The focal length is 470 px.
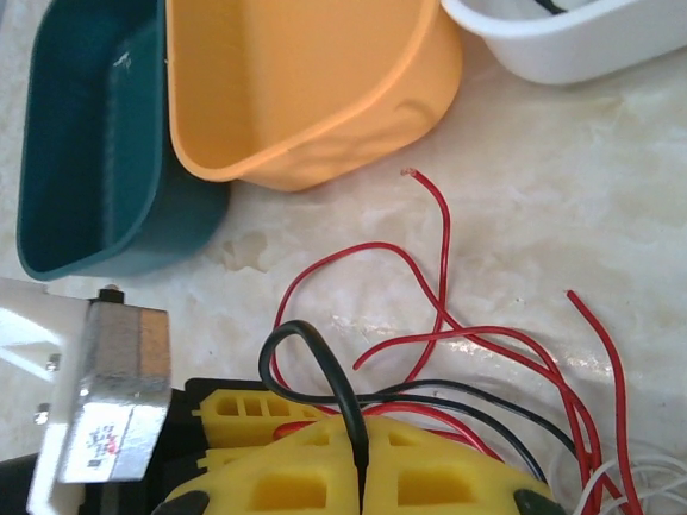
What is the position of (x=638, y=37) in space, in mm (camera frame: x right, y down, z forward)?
(110, -82, 171)

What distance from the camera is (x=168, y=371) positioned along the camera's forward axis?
13.5 cm

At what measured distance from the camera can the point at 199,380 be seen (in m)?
0.210

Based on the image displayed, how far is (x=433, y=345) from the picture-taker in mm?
228

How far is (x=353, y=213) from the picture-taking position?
0.879ft

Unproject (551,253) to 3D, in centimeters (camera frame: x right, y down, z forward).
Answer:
(9.3, -0.2, 20.7)

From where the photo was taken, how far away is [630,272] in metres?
0.189

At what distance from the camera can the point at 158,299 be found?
13.67 inches

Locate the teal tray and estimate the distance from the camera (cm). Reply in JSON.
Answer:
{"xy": [91, 152], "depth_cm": 39.8}

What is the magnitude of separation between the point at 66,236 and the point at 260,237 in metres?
0.170

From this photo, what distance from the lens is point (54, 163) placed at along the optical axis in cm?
37.1

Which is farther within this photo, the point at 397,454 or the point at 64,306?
the point at 64,306

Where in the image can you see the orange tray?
(318, 118)

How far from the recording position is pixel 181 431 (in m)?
0.184

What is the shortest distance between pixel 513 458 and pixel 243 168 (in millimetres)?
180

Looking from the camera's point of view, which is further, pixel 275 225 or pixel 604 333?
pixel 275 225

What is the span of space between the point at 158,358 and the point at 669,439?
0.607 ft

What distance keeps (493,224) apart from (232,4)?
24.9cm

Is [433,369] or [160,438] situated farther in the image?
[433,369]

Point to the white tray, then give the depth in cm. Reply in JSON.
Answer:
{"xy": [591, 45], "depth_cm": 17.3}
